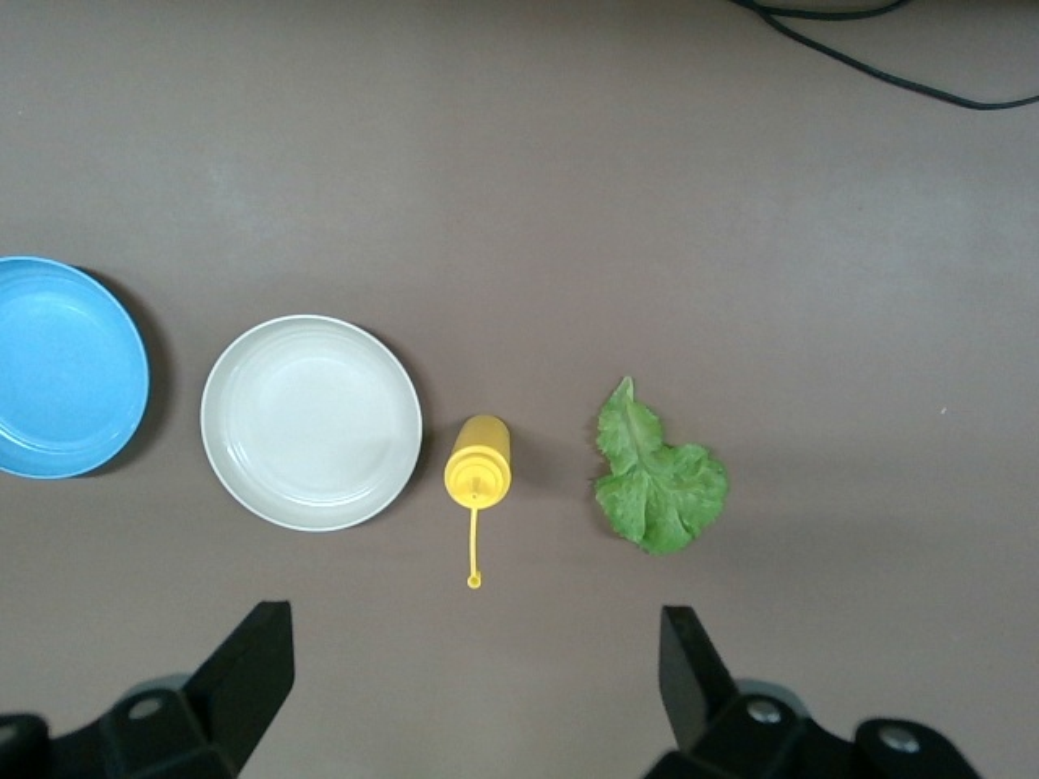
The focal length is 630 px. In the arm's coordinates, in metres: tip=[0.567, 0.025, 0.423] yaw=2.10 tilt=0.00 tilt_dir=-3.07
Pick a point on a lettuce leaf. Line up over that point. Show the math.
Lettuce leaf: pixel (655, 479)
Where the gripper would land: (507, 404)
Gap right in the picture ≈ 0.136 m
Gap up in the picture ≈ -0.070 m
Picture right, in the arm's axes = (cos(yaw), sin(yaw)) = (cos(2.10), sin(2.10)) = (-0.505, 0.863)
Picture up, in the arm's axes = (-sin(yaw), cos(yaw)) = (-0.863, -0.505)
Move = gap right · picture right + gap up · picture up = 0.136 · (-0.505, 0.863) + (-0.070) · (-0.863, -0.505) = (-0.008, 0.153) m
New position = tip + move = (0.567, 0.025) + (-0.008, 0.153) = (0.559, 0.178) m
Distance to move = √((-0.008)² + 0.153²) = 0.153 m
Lined up before the move (within 0.02 m)? 0.153 ≥ 0.02, so no
